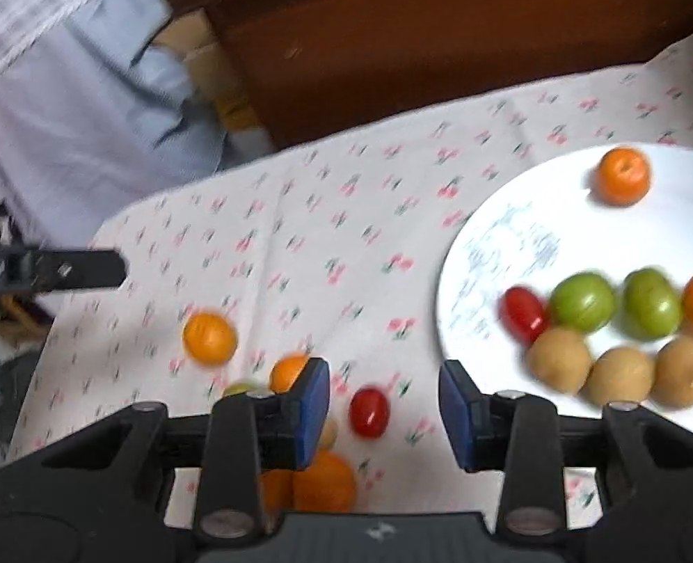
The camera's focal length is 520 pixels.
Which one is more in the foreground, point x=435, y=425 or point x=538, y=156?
Going with point x=435, y=425.
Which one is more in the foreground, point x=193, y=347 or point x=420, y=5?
Going with point x=193, y=347.
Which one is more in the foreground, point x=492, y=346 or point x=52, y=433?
Going with point x=492, y=346.
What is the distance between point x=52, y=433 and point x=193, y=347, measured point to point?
Best guess: 14.8 cm.
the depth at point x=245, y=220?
40.0 cm or so.
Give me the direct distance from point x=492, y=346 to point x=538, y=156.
Straight line: 15.4 cm.
